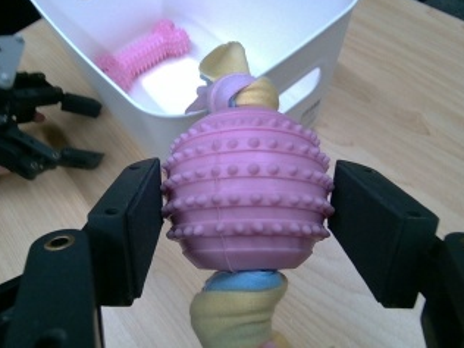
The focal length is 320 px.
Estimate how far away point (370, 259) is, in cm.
8.2
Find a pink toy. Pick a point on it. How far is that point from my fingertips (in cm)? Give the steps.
Where the fingertips would meet: pixel (246, 190), depth ≈ 11.2 cm
Pink toy: pixel (248, 184), depth ≈ 8.3 cm
Forward = object depth - fingertip depth = 8.3 - 11.2 = -2.9 cm
Right of the fingertips ≈ -0.2 cm
Down from the fingertips ≈ -0.3 cm
Straight-line distance = sqrt(forward^2 + right^2 + down^2) = sqrt((-2.9)^2 + (-0.2)^2 + (-0.3)^2) = 2.9 cm
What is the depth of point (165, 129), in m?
0.187
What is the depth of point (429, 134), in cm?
32.0
